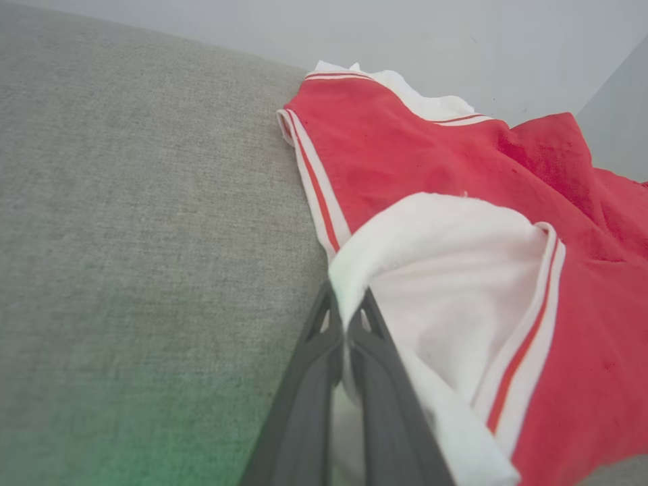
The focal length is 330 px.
- distance camera to the garment at 458,283: 11.9 cm
- closest to lens, pixel 175,58 or the pale wall at 526,40: pixel 175,58
- lens-to-pixel 103,395 distance: 9.2 cm
- pixel 150,333 camera distance: 10.4 cm
- pixel 623,281 vs pixel 261,375 nearer: pixel 261,375
- depth at pixel 506,202: 18.8 cm
- pixel 1,423 camera depth: 8.3 cm
